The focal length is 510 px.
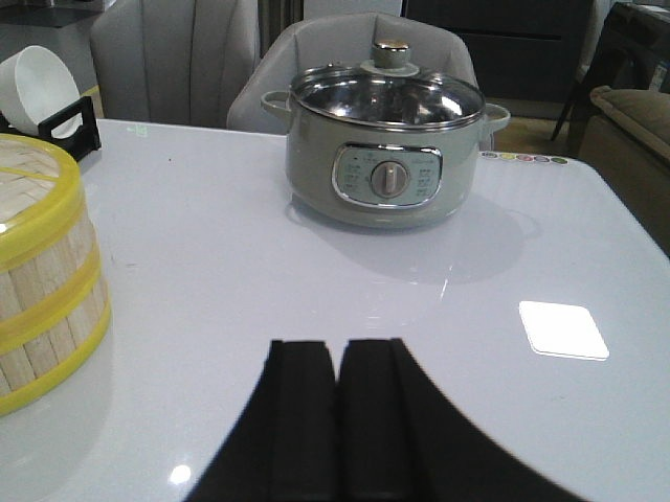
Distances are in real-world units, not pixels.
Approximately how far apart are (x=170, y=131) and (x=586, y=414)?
2.344 ft

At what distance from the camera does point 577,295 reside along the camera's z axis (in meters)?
0.547

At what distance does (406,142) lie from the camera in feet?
1.791

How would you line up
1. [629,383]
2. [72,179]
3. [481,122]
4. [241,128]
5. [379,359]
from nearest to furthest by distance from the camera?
[379,359], [72,179], [629,383], [481,122], [241,128]

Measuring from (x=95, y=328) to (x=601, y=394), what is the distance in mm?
428

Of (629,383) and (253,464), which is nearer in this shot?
(253,464)

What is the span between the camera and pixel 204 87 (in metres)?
1.444

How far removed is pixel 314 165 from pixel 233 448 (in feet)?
1.718

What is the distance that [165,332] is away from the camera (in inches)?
18.28

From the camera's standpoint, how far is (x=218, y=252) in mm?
572

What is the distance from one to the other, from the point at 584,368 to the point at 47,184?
18.39 inches

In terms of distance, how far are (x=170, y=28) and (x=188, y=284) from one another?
113.1cm

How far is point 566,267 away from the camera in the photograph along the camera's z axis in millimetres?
592

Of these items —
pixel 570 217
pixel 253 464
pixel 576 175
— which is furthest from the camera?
pixel 576 175

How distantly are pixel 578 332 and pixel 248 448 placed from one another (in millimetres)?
490

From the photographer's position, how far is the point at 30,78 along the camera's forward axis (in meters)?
0.682

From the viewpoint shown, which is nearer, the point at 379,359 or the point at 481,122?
the point at 379,359

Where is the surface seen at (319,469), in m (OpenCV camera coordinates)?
(-0.002, 0.035, 0.078)

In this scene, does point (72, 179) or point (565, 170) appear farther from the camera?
point (565, 170)

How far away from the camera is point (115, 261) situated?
0.546m

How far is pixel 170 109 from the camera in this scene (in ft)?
4.963

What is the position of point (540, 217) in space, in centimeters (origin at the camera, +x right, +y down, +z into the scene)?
(27.8, -2.9, 68.8)

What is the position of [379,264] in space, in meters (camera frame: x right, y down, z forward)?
(0.053, 0.028, 0.572)
